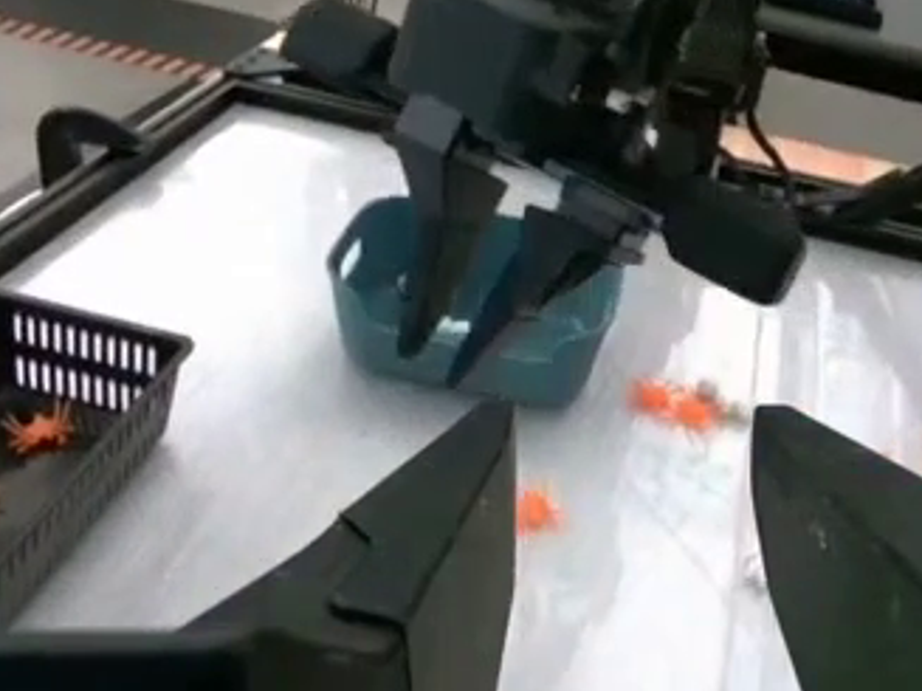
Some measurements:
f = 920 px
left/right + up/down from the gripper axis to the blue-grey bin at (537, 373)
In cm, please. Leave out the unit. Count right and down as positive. -2.1, 14.7
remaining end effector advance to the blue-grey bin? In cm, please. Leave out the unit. 32.9
